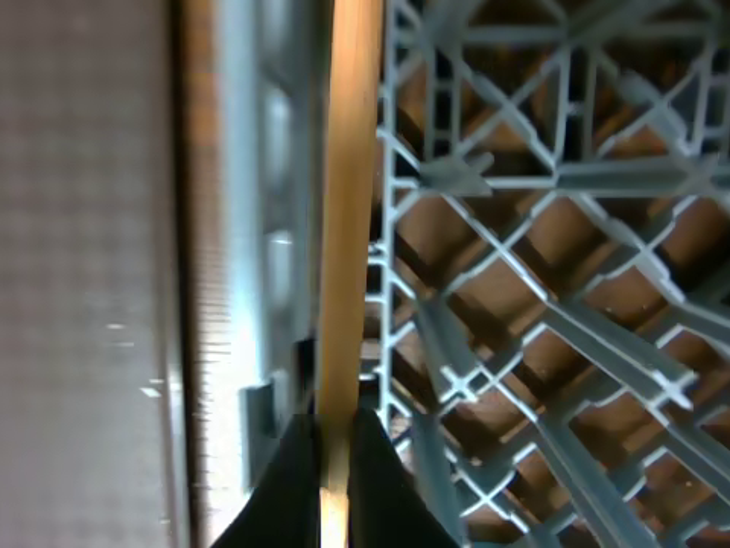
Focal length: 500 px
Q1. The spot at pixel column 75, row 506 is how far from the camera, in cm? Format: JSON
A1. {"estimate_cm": 24.2}

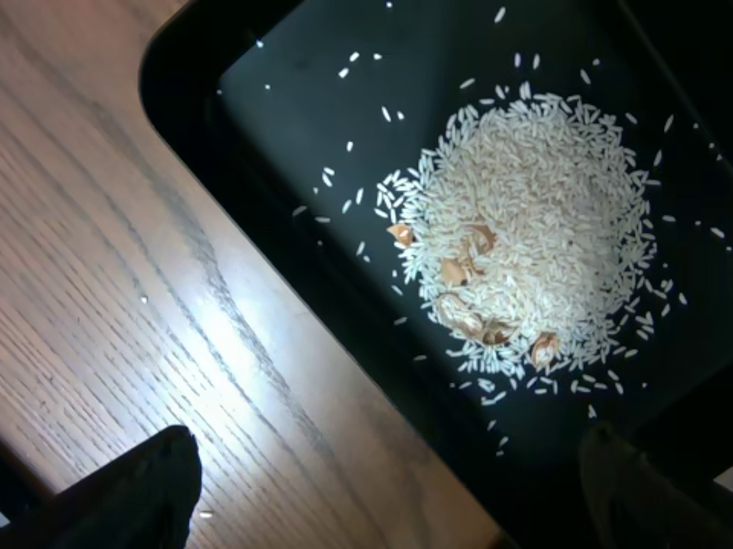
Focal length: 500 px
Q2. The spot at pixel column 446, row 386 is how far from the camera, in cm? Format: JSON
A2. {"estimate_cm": 23.6}

